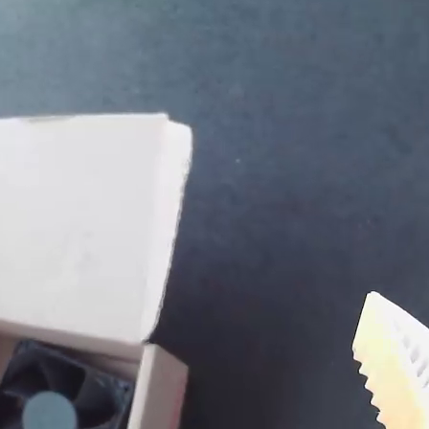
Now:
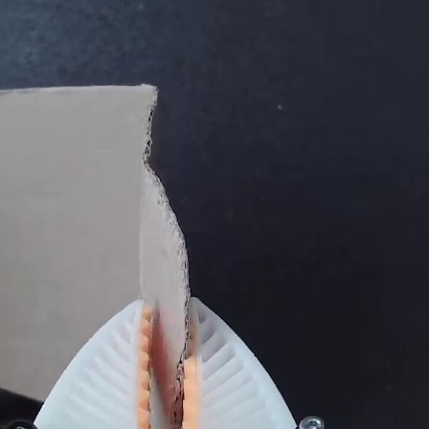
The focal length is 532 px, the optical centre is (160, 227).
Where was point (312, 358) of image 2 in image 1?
[263, 336]
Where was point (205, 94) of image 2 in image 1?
hidden
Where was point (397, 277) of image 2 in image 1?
[327, 274]
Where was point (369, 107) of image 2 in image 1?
[304, 158]
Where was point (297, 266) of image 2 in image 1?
[249, 269]
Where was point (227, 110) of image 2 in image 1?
[198, 163]
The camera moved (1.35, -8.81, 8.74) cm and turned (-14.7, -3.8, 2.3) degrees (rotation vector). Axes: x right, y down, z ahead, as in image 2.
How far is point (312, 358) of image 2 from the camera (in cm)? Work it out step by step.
Same point in image 1: (263, 336)
Lens distortion: too large to triangulate
Depth: about 26.0 cm
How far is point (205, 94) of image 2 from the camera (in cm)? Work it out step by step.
Same point in image 1: hidden, so can't triangulate
Depth: about 30.7 cm
